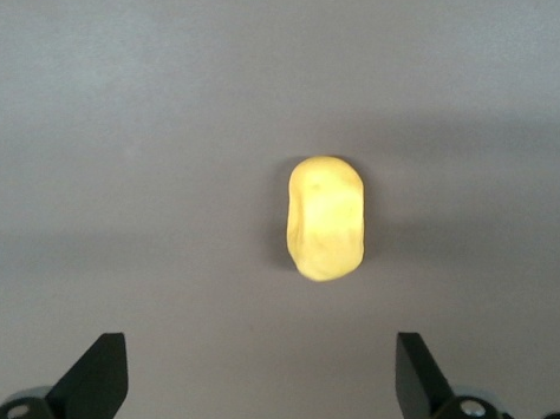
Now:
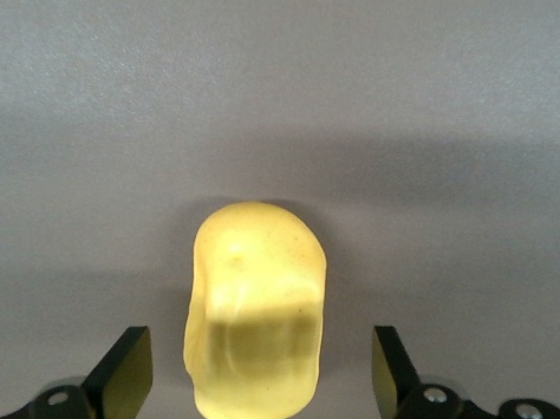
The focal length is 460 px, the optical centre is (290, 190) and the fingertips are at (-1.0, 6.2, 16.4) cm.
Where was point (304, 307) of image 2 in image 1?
[353, 208]
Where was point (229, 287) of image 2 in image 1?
[313, 200]
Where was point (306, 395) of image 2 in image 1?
[358, 258]
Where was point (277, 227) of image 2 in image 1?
[336, 167]
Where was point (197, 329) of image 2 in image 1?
[296, 227]
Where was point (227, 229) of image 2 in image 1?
[308, 171]
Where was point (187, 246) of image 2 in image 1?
[284, 186]
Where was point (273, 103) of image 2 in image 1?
[330, 91]
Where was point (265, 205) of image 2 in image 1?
[329, 157]
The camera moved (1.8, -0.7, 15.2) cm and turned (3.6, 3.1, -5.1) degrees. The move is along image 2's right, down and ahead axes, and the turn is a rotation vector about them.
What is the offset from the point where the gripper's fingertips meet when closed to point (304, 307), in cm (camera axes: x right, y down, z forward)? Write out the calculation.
Same point in image 1: (353, 208)
Lens distortion: small
Without the rotation = (353, 208) rotated by (-3.6, -3.1, 5.1) degrees = (325, 241)
Parallax in y = 241 - 307 = -66 px
Pixels from centre = 241 - 190 = 51 px
Depth = (focal length · move down - pixels from centre · move ahead) / parallax = (460 · (-0.7) - 51 · 15.2) / (-66) = (-322 - 775.2) / (-66) = -1097.2 / (-66) = 16.6 cm
Right of the camera = (x - centre x) · depth / focal length = (304 - 290) · 16.6 / 460 = 0.5 cm
Down from the camera = (y - centre y) · depth / focal length = (307 - 190) · 16.6 / 460 = 4.2 cm
From the fingertips = (right, down, depth) - fingertips = (0.5, 4.2, 16.6) - (-1.0, 6.2, 16.4) = (1.5, -2.0, 0.2) cm
Between the fingers? no
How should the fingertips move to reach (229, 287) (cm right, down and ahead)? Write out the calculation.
Same point in image 1: (313, 200)
Lens distortion: small
Without the rotation = (313, 200) rotated by (-3.6, -3.1, 5.1) degrees = (286, 230)
Parallax in x = 286 - 229 = 57 px
Pixels from centre = 286 - 290 = -4 px
Depth = (focal length · move right - pixels from centre · move ahead) / parallax = (460 · 1.8 - (-4) · 15.2) / 57 = (828 - (-60.8)) / 57 = 888.8 / 57 = 15.6 cm
Right of the camera = (x - centre x) · depth / focal length = (229 - 290) · 15.6 / 460 = -2.1 cm
Down from the camera = (y - centre y) · depth / focal length = (287 - 190) · 15.6 / 460 = 3.3 cm
From the fingertips = (right, down, depth) - fingertips = (-2.1, 3.3, 15.6) - (-1.0, 6.2, 16.4) = (-1.1, -2.9, -0.8) cm
Between the fingers? no
